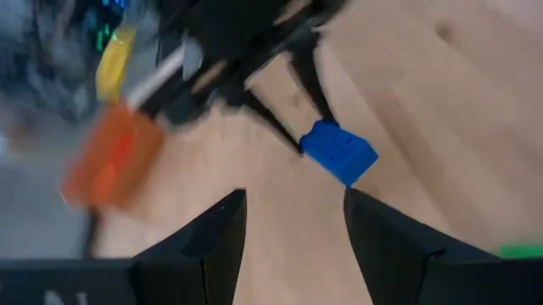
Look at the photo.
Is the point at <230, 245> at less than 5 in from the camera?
Yes.

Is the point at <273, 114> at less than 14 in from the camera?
Yes.

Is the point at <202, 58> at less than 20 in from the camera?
Yes.

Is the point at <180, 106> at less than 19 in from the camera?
Yes.

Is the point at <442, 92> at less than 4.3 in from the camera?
No.

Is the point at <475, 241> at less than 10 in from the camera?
Yes.

